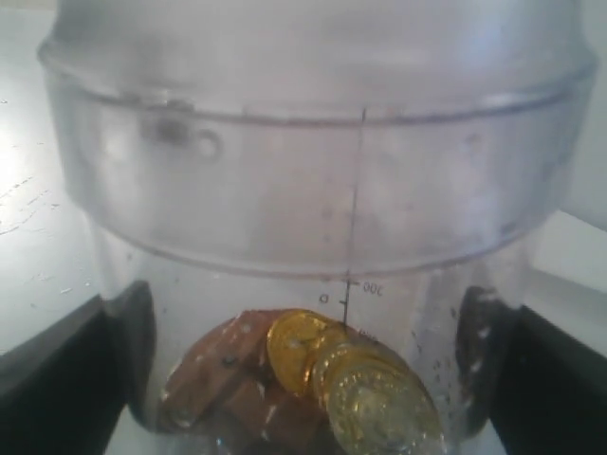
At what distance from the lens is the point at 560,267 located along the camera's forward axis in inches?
13.02

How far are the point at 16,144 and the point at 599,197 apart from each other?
48.7 cm

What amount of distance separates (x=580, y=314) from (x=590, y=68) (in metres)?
0.23

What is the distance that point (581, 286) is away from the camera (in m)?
0.31

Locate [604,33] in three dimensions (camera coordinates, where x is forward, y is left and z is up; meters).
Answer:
(0.389, -0.250, 0.144)

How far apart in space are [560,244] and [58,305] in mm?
345

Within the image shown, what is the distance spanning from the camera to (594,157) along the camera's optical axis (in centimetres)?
41.2

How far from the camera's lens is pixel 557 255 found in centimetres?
34.7

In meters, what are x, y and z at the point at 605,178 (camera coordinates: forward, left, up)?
(0.408, -0.262, 0.025)

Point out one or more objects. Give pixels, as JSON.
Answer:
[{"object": "wider frosted cap", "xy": [313, 171]}]

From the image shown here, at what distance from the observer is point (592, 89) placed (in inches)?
15.89

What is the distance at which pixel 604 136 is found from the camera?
40.3 cm

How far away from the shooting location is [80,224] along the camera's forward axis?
28.5 centimetres

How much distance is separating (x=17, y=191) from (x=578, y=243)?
0.41 meters

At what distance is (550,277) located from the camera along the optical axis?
1.038ft
